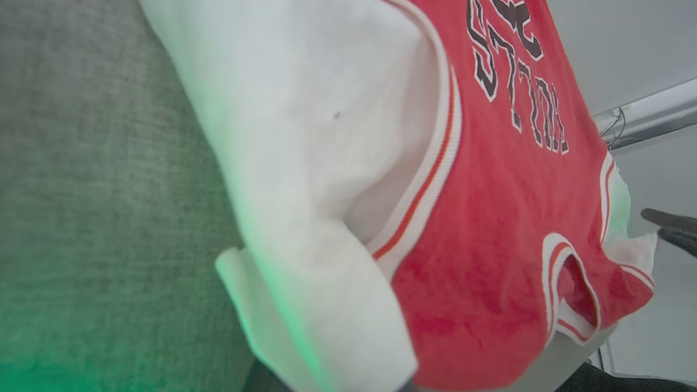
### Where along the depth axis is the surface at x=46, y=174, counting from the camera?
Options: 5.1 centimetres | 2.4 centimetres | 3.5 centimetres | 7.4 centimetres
5.1 centimetres

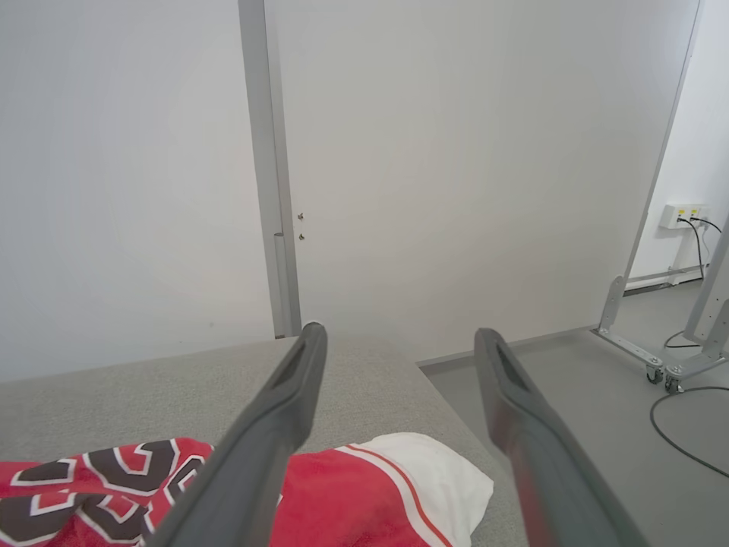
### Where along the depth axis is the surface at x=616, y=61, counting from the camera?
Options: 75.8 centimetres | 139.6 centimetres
75.8 centimetres

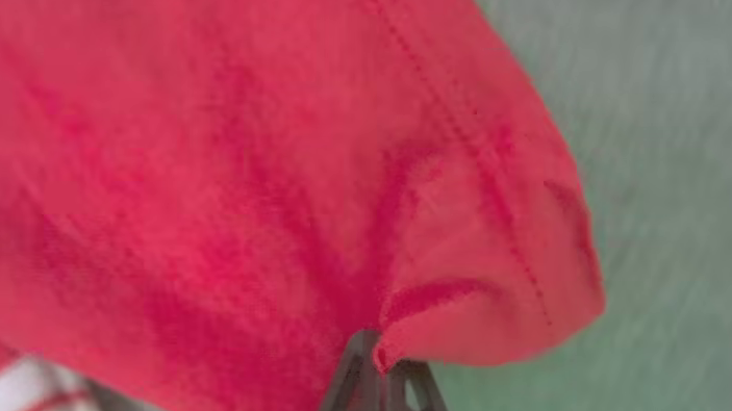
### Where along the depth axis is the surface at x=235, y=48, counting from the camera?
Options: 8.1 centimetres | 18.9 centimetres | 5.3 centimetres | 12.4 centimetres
12.4 centimetres

